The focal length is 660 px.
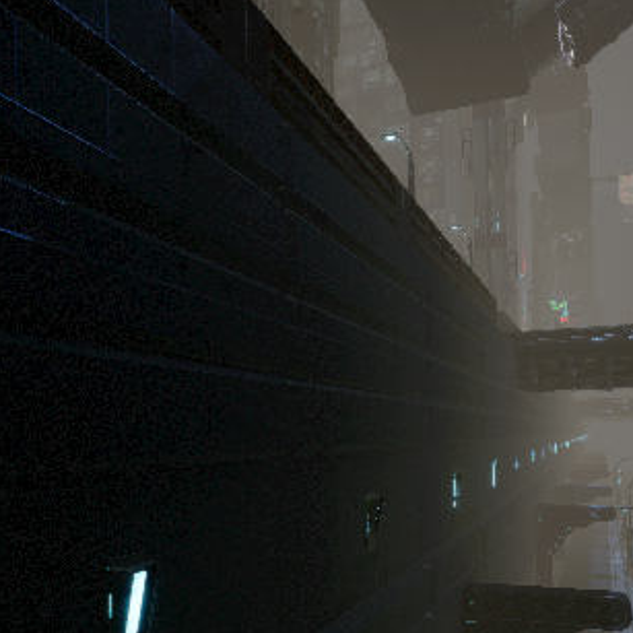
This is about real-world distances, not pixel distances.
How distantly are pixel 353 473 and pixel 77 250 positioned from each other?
5.71 metres

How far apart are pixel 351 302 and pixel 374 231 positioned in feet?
5.14

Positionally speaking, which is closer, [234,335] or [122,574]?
[122,574]

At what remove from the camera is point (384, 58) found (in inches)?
2852

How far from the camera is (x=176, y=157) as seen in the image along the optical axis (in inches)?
220

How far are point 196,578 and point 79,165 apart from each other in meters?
3.34

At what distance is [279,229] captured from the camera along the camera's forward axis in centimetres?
715

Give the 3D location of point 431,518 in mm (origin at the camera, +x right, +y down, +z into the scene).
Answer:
(2380, 4166, 12917)

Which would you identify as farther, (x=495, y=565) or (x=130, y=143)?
(x=495, y=565)

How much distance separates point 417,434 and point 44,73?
28.4 ft

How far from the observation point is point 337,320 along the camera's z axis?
8.42 m

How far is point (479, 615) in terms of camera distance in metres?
13.9

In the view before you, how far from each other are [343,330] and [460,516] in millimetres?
8945

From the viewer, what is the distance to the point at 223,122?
20.8 ft

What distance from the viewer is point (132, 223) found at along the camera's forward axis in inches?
210

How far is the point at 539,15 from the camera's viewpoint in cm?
3161

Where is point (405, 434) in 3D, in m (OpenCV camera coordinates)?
(1.50, 2.00, 10.82)

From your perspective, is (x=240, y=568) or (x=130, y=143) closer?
(x=130, y=143)

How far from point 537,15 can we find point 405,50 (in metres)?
5.95

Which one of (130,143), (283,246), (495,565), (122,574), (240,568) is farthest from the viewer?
(495,565)

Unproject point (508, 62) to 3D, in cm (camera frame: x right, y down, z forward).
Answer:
(931, -1177, 3394)

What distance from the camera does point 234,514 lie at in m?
6.13

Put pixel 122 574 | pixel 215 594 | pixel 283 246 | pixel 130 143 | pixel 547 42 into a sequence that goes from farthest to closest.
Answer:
pixel 547 42 → pixel 283 246 → pixel 215 594 → pixel 130 143 → pixel 122 574
